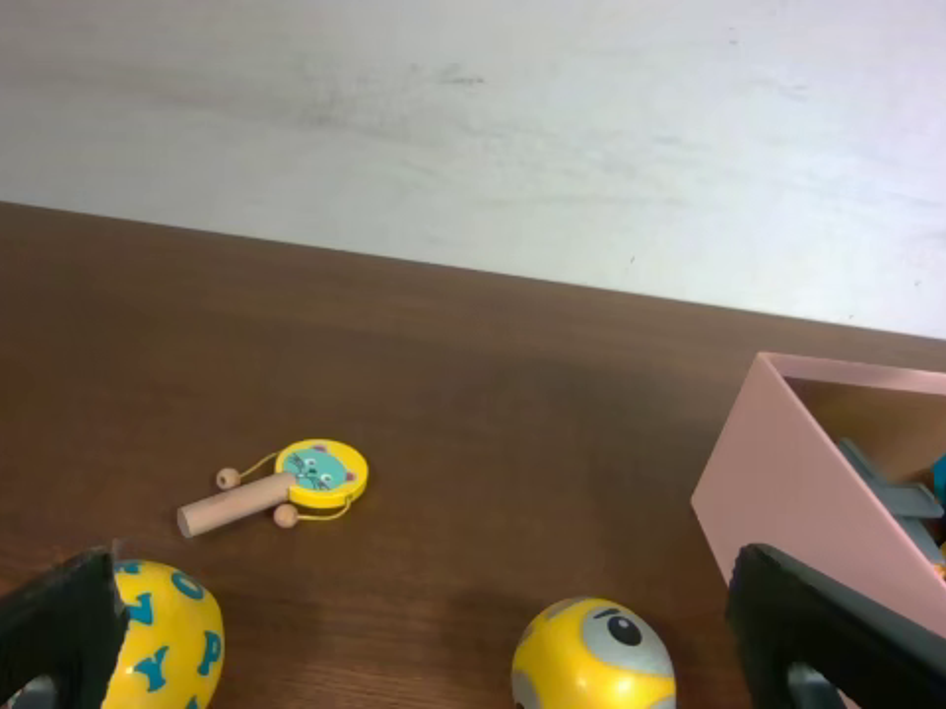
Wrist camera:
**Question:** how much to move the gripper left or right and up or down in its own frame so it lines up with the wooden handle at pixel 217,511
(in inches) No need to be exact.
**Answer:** 4 inches to the left and 5 inches down.

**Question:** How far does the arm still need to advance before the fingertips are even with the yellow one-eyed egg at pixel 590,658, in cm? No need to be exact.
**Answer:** 8 centimetres.

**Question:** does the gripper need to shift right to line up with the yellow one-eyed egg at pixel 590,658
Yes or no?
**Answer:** Yes.

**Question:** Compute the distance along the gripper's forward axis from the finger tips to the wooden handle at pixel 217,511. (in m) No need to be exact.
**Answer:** 0.17 metres.

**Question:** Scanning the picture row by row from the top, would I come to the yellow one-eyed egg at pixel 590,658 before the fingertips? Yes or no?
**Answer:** No.

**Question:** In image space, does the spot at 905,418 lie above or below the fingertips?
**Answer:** Above.

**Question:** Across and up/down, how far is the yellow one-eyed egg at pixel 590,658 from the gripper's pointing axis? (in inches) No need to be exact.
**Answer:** 2 inches to the right and 5 inches down.

